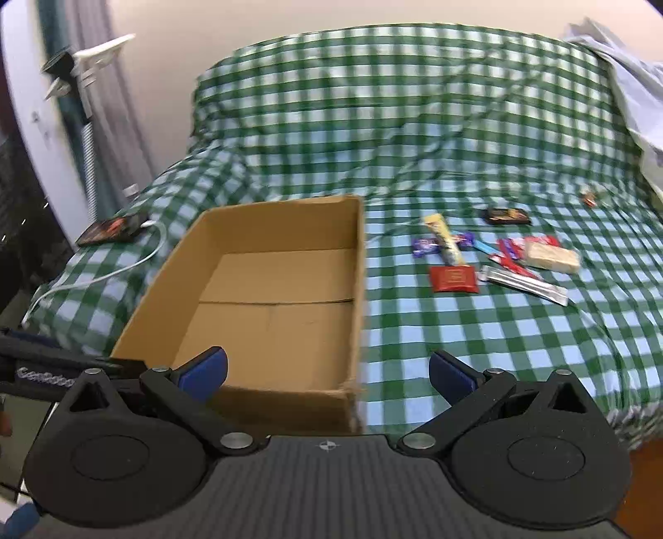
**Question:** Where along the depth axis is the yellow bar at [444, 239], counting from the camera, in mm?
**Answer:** 517 millimeters

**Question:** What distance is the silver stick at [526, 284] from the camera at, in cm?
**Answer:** 44.4 centimeters

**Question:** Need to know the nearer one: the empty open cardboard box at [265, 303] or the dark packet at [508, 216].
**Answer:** the empty open cardboard box

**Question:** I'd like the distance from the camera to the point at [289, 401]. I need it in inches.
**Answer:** 10.5 inches

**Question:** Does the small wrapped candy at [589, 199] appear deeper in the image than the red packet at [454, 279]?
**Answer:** yes

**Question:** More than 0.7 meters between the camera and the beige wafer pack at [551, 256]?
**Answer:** no

